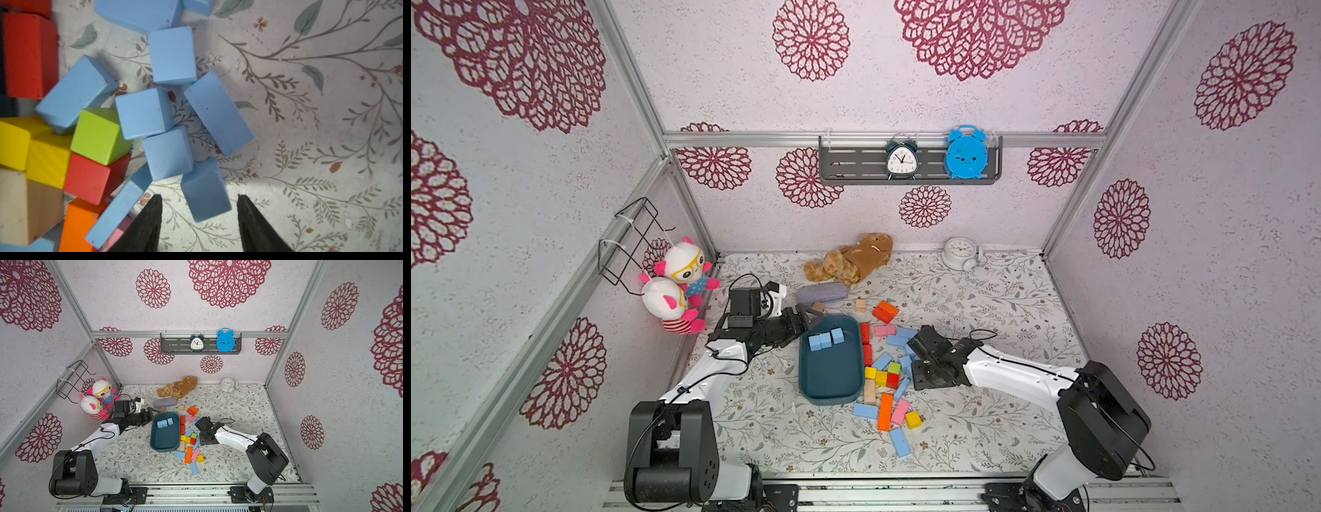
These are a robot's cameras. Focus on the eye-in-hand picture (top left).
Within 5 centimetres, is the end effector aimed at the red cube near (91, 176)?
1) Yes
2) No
2)
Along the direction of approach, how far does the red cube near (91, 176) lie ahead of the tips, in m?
0.013 metres
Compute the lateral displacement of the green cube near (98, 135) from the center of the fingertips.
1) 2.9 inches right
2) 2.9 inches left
2)
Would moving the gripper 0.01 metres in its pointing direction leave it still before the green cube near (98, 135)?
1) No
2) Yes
2)
